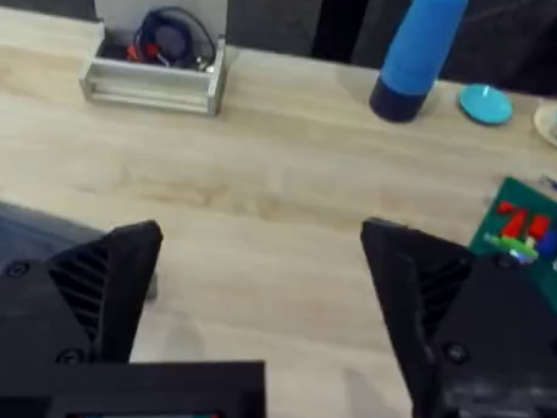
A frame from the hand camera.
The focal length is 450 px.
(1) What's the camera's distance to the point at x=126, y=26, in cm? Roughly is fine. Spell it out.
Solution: sixty-two centimetres
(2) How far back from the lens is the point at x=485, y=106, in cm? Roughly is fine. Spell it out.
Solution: sixty-nine centimetres
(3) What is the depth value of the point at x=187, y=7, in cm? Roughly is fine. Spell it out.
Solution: sixty centimetres
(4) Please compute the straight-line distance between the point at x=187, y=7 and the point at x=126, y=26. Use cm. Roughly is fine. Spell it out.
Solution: ten centimetres
